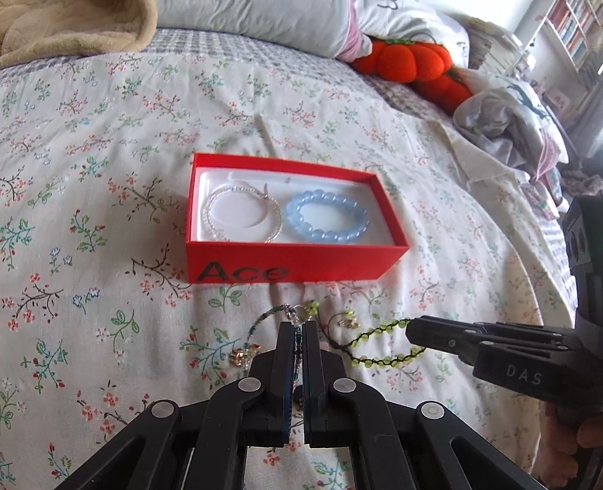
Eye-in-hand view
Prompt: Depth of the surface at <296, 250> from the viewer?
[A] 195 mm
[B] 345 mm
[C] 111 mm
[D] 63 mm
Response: A

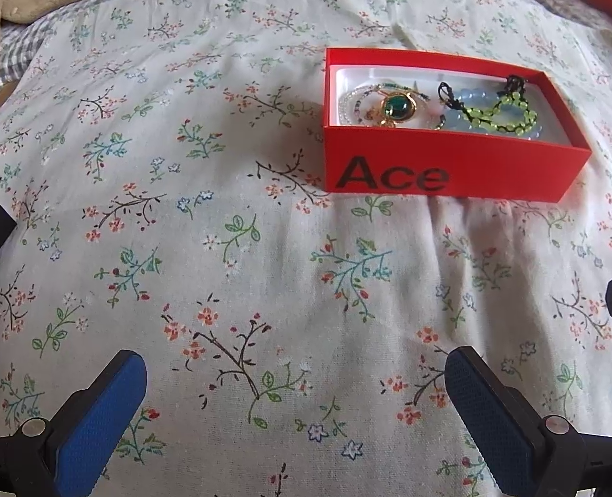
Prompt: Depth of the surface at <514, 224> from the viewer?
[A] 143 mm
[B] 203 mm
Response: B

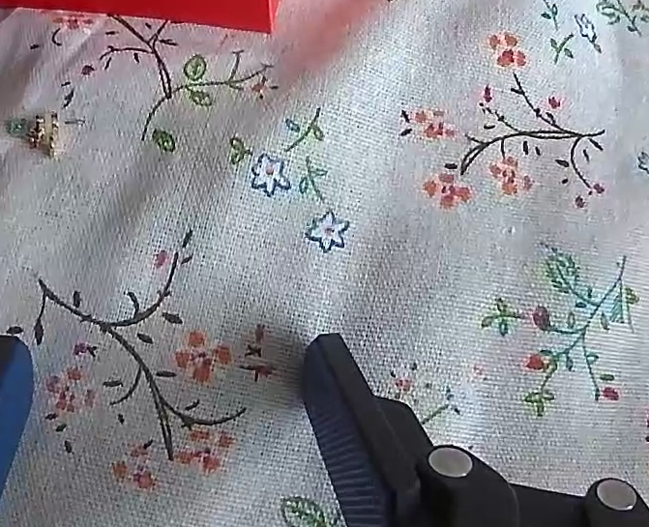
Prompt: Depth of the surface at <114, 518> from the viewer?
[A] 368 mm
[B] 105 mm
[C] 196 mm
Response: B

